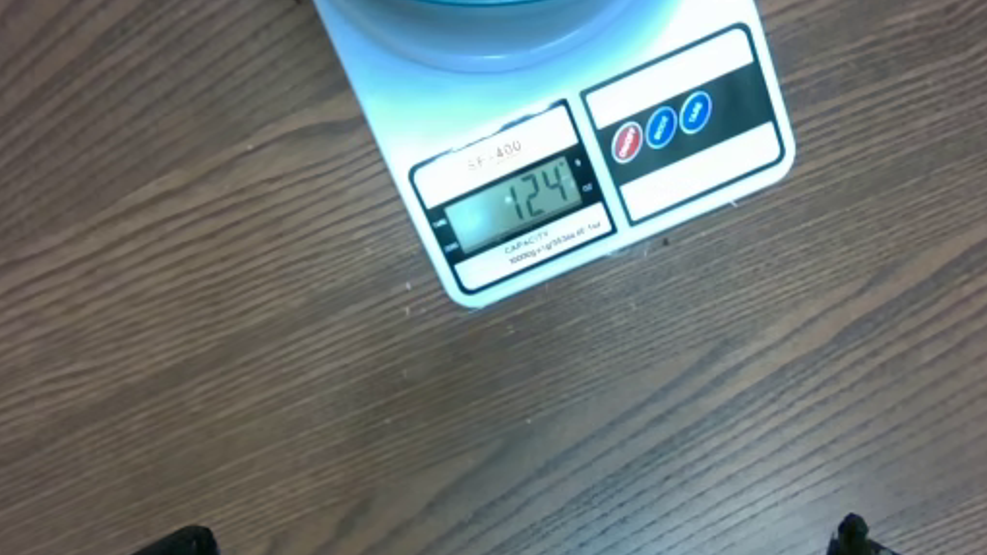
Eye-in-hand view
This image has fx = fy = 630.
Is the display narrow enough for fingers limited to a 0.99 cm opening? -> no
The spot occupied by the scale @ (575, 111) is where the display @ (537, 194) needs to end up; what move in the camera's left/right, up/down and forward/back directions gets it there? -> right 1.5 cm / up 3.1 cm / back 0.8 cm
